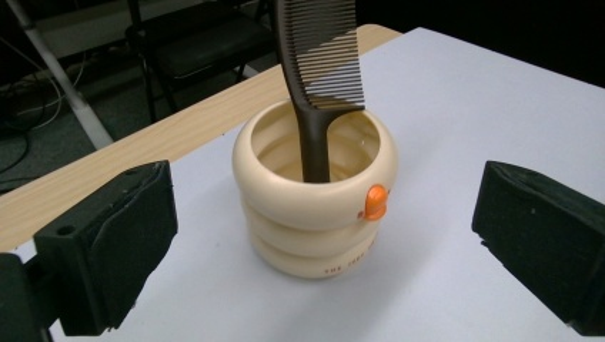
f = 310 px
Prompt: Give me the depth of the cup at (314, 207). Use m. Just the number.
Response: 0.161

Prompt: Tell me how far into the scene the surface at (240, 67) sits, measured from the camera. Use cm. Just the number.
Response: 149.2

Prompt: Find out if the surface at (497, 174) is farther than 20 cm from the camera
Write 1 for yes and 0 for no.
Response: 0

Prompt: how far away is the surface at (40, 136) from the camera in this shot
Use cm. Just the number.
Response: 132.2

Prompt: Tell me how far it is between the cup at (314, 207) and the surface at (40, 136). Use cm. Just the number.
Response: 163.2

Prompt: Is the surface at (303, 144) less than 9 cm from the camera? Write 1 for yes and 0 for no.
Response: 0

